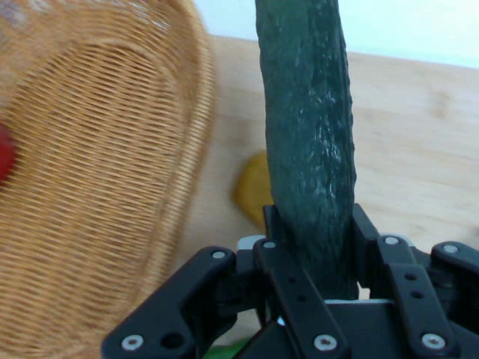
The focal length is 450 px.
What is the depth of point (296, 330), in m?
0.10
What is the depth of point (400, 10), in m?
0.36
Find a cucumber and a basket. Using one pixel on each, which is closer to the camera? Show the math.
Cucumber: at (311, 142), depth ≈ 16.6 cm
Basket: at (97, 171), depth ≈ 36.9 cm
Comparison: 16.6 < 36.9
Closer: cucumber
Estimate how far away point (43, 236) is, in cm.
36.1
